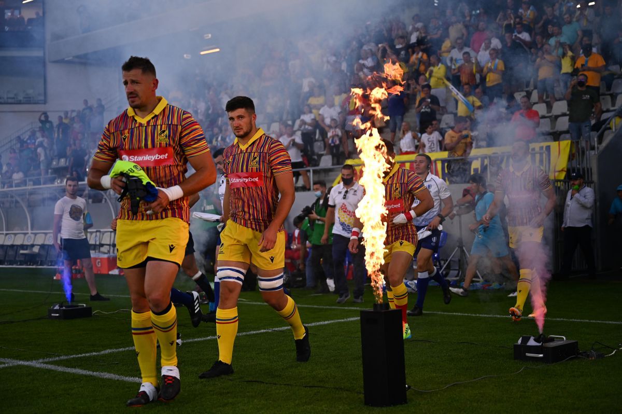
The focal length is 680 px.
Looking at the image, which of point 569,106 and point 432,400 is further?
point 569,106

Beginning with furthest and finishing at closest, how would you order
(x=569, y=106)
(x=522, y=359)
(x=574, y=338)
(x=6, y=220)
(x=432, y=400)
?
1. (x=6, y=220)
2. (x=569, y=106)
3. (x=574, y=338)
4. (x=522, y=359)
5. (x=432, y=400)

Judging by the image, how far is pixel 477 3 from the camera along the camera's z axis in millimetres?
16000

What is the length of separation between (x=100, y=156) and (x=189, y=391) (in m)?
1.70

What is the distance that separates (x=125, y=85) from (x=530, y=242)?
4.80 m

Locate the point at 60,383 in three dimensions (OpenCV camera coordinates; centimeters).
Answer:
(-184, 130, 499)

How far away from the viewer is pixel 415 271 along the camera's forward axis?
1236cm

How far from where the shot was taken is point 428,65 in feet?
53.6

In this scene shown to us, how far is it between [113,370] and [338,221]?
5509 mm

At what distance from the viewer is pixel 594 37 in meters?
14.4

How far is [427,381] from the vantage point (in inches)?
186

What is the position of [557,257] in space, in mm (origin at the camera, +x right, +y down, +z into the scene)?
(4829, 980, 13281)

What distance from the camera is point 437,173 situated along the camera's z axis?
13.8m

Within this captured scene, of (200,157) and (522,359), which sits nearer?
(200,157)

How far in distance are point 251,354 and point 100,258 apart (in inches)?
483

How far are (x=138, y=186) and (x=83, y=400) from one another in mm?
1528

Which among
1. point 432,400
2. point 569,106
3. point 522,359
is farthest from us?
point 569,106

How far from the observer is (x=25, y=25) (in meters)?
20.1

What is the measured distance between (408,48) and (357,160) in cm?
353

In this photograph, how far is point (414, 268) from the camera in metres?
12.4

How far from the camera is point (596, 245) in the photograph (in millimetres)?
13930

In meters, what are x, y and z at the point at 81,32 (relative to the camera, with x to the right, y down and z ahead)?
(-6.81, -5.17, 20.08)

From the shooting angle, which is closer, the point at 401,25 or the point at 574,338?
the point at 574,338
